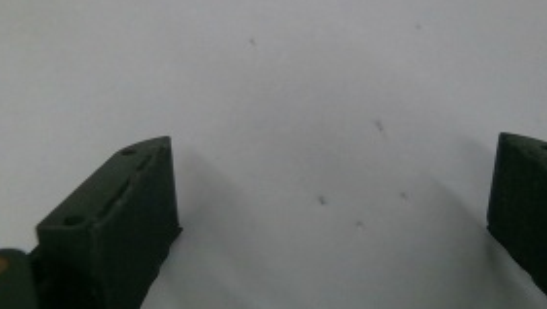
| camera depth of pixel (442,88) (meters) | 0.14 |
| sensor-to-pixel (337,292) distance (meters) | 0.13 |
| pixel (372,290) camera depth (meters) | 0.13 |
